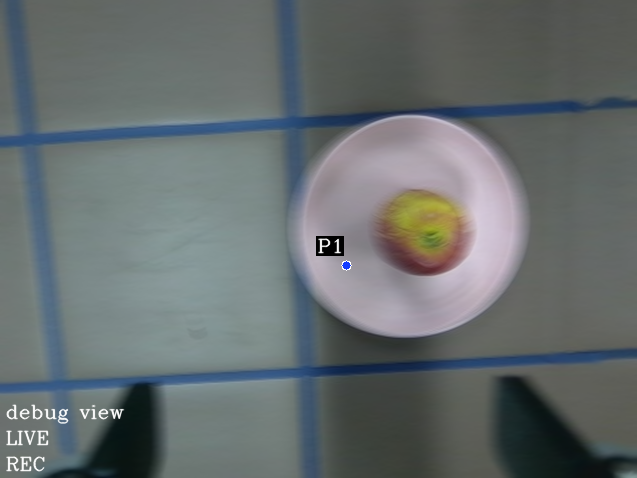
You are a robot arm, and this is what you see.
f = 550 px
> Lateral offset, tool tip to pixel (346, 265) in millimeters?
50 to the right
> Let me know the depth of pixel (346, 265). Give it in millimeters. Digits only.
509
